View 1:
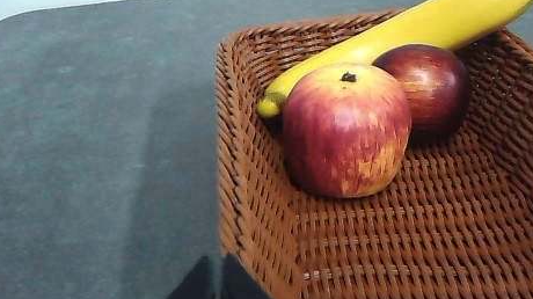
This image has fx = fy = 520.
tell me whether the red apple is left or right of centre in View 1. right
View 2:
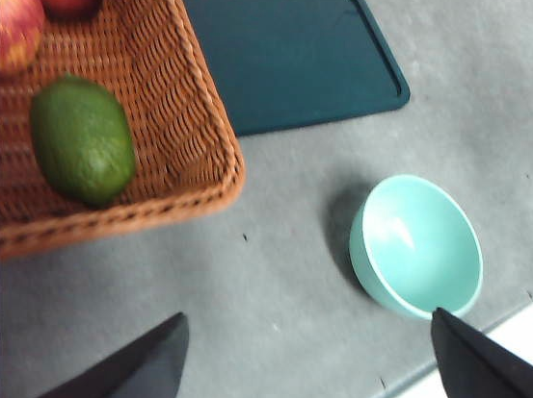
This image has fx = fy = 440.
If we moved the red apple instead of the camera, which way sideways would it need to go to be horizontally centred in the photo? right
